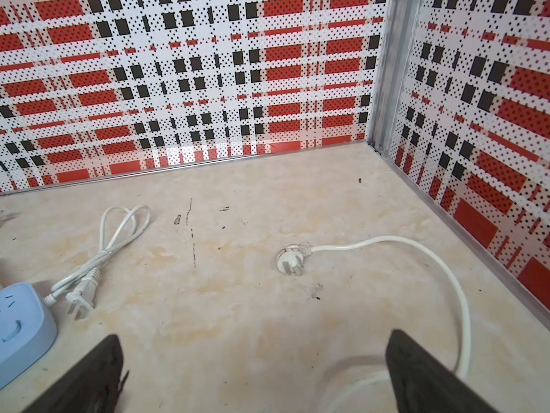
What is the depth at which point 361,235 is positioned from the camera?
1.230 ft

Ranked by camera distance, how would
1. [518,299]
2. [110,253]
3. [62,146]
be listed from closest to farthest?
[518,299]
[110,253]
[62,146]

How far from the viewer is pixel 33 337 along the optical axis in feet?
0.81

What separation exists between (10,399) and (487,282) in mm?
494

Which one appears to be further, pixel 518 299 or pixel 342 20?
pixel 342 20

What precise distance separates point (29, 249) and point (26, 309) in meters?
0.15

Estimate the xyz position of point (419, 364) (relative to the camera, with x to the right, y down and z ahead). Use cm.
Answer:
(4.2, 4.3, 8.4)

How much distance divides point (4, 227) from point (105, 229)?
189mm

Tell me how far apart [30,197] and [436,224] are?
693 millimetres

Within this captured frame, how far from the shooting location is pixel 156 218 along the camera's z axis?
1.363 feet

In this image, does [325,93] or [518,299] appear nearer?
[518,299]

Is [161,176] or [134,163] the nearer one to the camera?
[161,176]

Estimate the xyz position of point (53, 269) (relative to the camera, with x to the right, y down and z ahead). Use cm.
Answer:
(-30.4, 8.1, 34.2)

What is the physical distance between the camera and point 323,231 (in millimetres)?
384

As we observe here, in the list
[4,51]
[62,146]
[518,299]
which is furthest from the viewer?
[62,146]

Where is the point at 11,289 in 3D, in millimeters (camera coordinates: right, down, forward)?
(-305, 90, 284)

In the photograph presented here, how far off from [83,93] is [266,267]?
0.46 m

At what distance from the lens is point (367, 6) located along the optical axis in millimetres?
475

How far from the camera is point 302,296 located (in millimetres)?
308

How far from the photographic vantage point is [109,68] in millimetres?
451

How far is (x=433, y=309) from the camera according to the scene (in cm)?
29.6

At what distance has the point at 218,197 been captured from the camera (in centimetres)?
45.2

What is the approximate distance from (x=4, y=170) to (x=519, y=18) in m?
0.88
